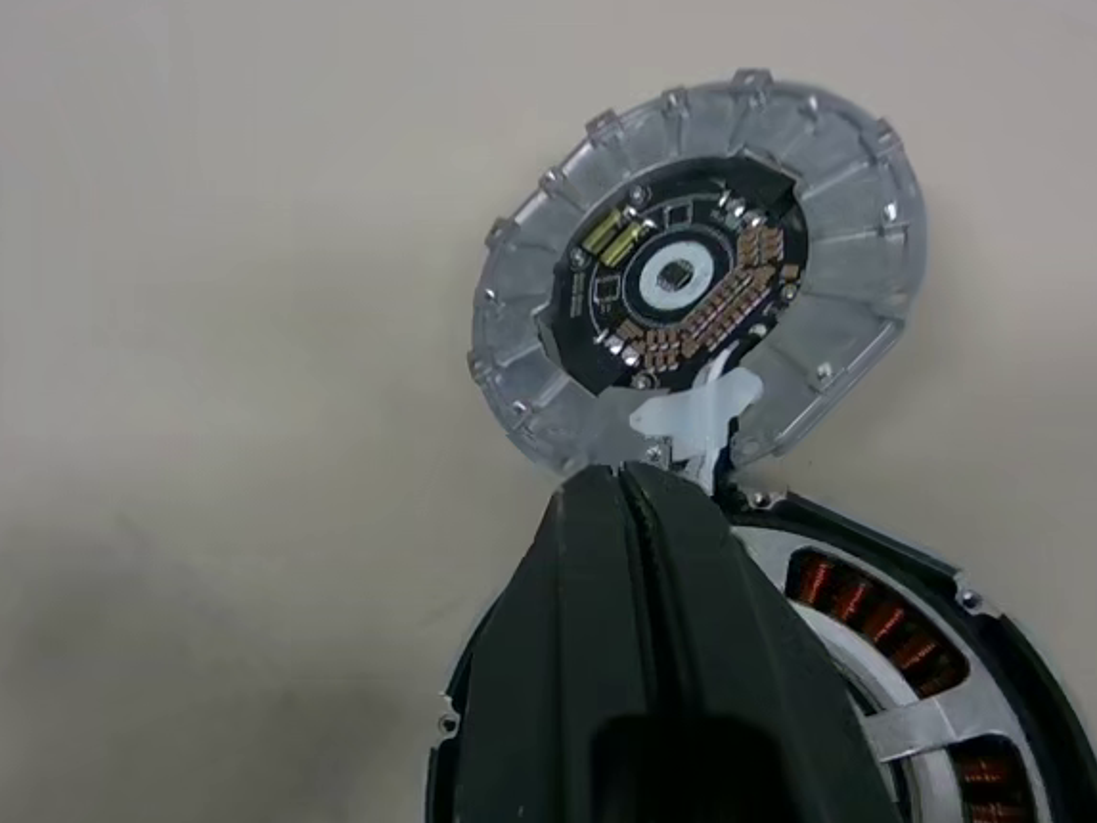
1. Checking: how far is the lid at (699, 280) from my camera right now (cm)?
around 13.5 centimetres
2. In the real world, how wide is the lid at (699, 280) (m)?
around 0.082 metres
